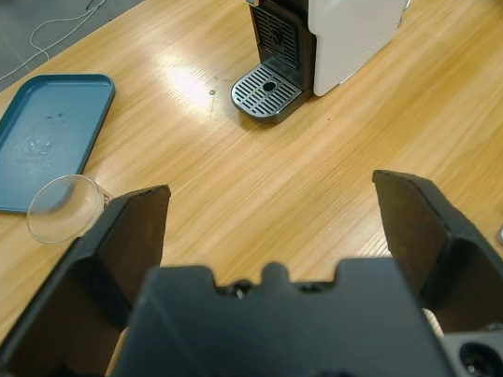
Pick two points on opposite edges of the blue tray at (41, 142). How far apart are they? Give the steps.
Actual span ~ 23.9 cm
Edges: (4, 211), (79, 75)
Span in pixels = sqrt((79 - 4)**2 + (211 - 75)**2) = 155 px
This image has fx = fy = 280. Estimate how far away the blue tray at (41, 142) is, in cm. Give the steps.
Depth = focal length * actual span / span in pixels = 280 * 23.9 / 155 = 43.2 cm
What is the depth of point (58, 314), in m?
0.065
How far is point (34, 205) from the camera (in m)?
0.275
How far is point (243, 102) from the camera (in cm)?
37.8
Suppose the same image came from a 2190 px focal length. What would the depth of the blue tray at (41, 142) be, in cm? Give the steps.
Depth = focal length * actual span / span in pixels = 2190 * 23.9 / 155 = 337.7 cm
